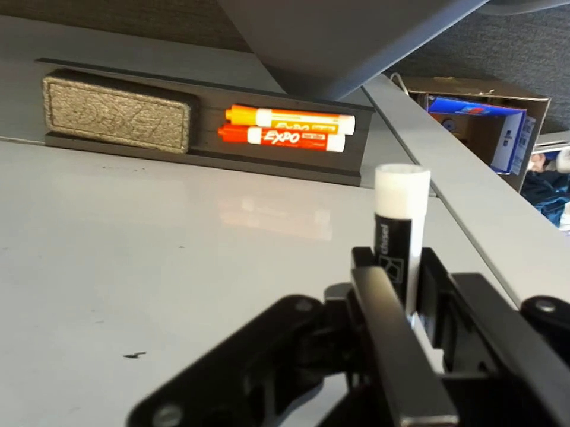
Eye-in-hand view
Which lies at a shorter distance from the camera: the box @ <470, 86> or the orange pen @ <295, 121>? Use a full sentence.
Answer: Of the box @ <470, 86> and the orange pen @ <295, 121>, the camera is closer to the orange pen.
Which lies at a shorter distance from the camera: the post @ <518, 236> or the spot at pixel <73, 47>? Use a full sentence.
Answer: Of the post @ <518, 236> and the spot at pixel <73, 47>, the camera is closer to the post @ <518, 236>.
Which lies at a shorter distance from the camera: the eraser @ <117, 112> or the marker @ <399, 236>? Use a full sentence.
Answer: Of the eraser @ <117, 112> and the marker @ <399, 236>, the camera is closer to the marker.
